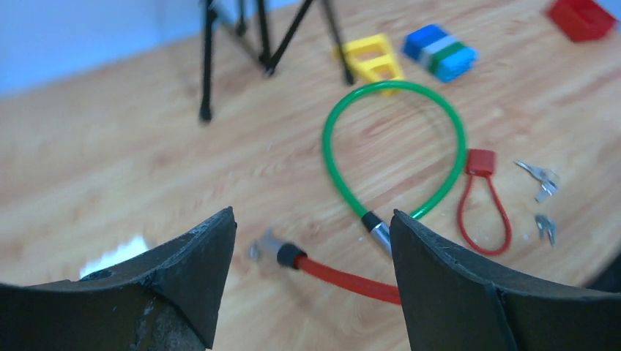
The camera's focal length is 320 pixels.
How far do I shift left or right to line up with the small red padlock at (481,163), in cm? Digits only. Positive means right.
20.9

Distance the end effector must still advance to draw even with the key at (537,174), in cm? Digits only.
18.2

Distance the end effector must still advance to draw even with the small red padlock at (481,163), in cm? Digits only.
18.5

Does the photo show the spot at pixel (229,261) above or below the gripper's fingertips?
below

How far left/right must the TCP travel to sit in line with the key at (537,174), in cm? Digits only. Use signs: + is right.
28.9

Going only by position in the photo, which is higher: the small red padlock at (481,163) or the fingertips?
the small red padlock at (481,163)

